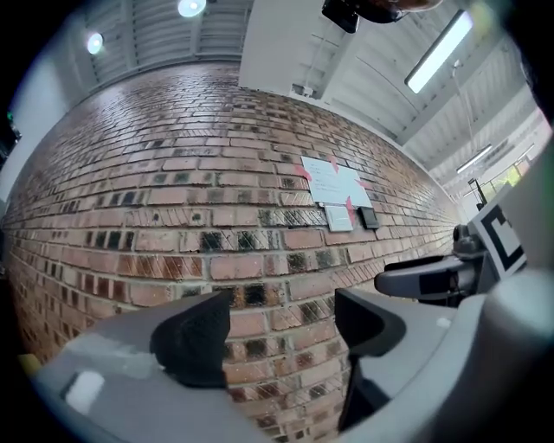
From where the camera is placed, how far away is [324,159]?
0.509 m

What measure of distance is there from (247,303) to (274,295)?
62 mm

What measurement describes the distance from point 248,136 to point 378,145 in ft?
3.700

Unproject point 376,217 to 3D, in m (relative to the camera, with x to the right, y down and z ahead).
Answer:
(0.377, -0.031, 0.448)

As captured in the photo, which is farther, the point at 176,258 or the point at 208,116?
the point at 208,116

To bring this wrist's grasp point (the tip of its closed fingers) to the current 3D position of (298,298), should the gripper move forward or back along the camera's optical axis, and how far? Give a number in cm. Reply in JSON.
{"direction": "forward", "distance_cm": 16.7}

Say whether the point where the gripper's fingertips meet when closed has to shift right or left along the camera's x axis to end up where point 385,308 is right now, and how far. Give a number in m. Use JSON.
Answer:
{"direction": "right", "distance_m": 0.041}

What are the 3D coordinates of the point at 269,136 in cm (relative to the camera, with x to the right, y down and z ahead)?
(-4.6, -36.9, 47.8)

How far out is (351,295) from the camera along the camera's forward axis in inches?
2.81

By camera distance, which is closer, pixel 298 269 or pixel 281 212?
pixel 298 269

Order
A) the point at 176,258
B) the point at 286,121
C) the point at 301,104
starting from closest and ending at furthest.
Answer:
1. the point at 176,258
2. the point at 286,121
3. the point at 301,104

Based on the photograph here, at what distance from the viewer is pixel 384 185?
605 millimetres

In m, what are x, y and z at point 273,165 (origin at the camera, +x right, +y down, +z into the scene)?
(-0.026, -0.199, 0.413)

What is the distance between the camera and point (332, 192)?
440mm

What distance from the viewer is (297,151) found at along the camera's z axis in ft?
1.577

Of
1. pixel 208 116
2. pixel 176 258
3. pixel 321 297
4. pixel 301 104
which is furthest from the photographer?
pixel 301 104

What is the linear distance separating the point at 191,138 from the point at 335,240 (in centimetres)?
60.4

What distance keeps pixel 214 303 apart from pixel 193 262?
236 millimetres

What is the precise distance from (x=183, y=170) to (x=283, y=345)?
527mm

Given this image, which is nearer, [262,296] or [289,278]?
[262,296]

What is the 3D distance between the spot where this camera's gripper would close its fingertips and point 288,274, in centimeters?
19.5

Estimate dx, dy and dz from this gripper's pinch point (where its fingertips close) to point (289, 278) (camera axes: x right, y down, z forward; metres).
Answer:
(0.012, 0.069, 0.182)

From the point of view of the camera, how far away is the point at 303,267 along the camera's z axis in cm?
30.9

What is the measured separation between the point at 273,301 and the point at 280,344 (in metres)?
0.101

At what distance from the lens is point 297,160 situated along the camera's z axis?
0.456m

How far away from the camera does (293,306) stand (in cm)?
26.8

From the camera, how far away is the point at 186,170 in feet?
1.059
